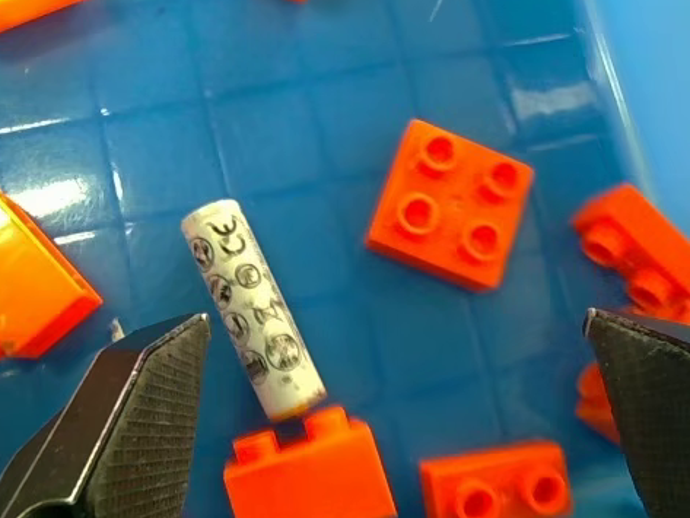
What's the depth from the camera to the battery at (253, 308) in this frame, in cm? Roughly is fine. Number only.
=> 12
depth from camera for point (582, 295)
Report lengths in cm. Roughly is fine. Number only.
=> 15
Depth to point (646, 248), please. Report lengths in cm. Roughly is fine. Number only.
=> 14
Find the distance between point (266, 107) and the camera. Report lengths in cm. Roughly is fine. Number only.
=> 15
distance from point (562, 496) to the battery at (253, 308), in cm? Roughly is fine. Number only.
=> 8
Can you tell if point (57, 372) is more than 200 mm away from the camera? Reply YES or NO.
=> NO
